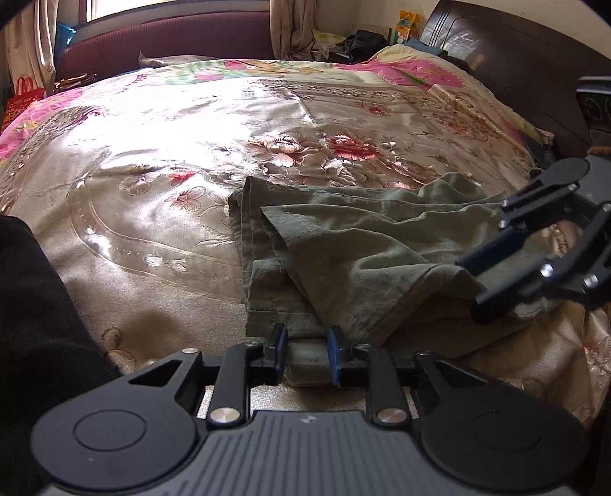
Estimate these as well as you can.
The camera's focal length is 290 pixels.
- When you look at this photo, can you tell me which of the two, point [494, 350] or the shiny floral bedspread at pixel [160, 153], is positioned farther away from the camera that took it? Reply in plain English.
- As for point [494, 350] and the shiny floral bedspread at pixel [160, 153], the farther away is the shiny floral bedspread at pixel [160, 153].
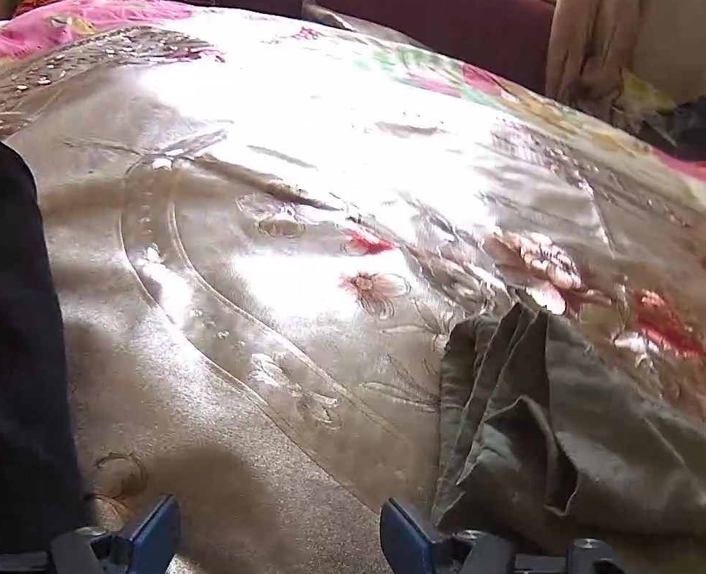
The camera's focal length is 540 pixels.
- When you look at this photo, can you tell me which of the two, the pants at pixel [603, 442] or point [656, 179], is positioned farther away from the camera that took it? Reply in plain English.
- As for the pants at pixel [603, 442] and point [656, 179], the farther away is point [656, 179].
